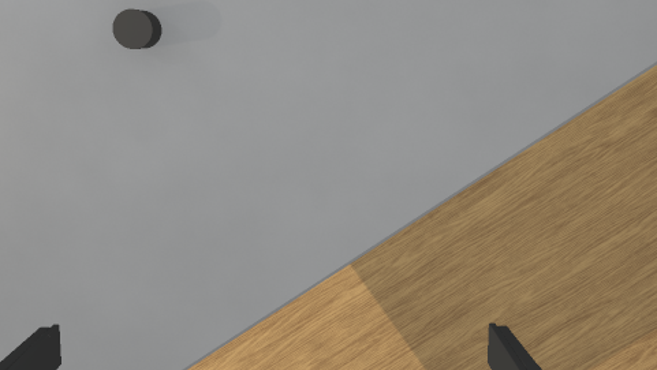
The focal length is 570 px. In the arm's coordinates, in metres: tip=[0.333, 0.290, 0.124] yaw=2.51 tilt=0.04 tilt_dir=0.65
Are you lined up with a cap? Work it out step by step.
Cap: at (137, 29)
Going straight down, the gripper lands at: (298, 202)
Gap right in the picture: about -0.062 m
Gap up in the picture: about 0.073 m
Picture right, in the arm's axes = (cos(yaw), sin(yaw)) = (cos(2.51), sin(2.51)) = (-0.807, 0.590)
Picture up, in the arm's axes = (-sin(yaw), cos(yaw)) = (-0.590, -0.807)
Move = gap right * picture right + gap up * picture up = -0.062 * (-0.807, 0.590) + 0.073 * (-0.590, -0.807) = (0.007, -0.095) m
Goal = tip + move = (0.333, 0.290) + (0.007, -0.095) = (0.340, 0.195) m
Distance to move = sqrt(0.007^2 + (-0.095)^2) = 0.095 m
Lined up (within 0.02 m)? 0.095 >= 0.02, so no
